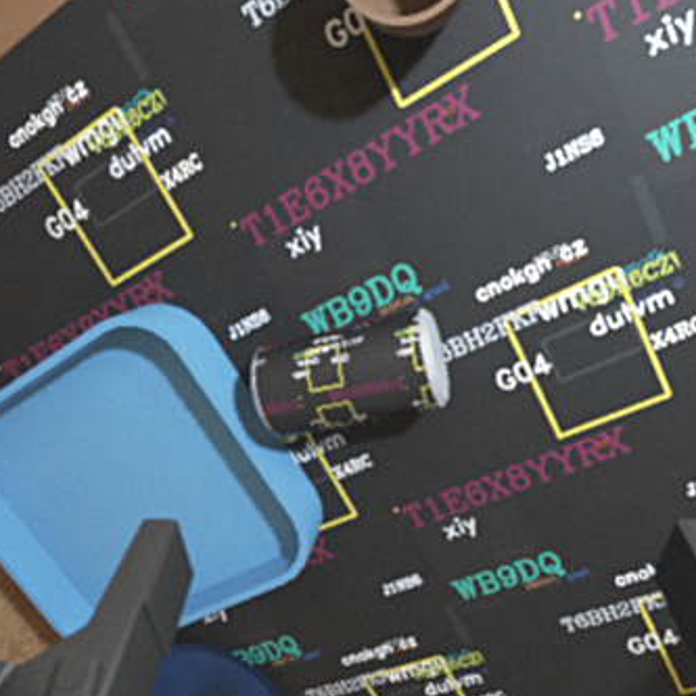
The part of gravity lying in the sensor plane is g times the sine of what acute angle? 20 deg.
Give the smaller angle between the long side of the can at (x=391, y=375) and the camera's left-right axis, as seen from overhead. 16 deg.
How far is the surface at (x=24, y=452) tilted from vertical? 90 deg.
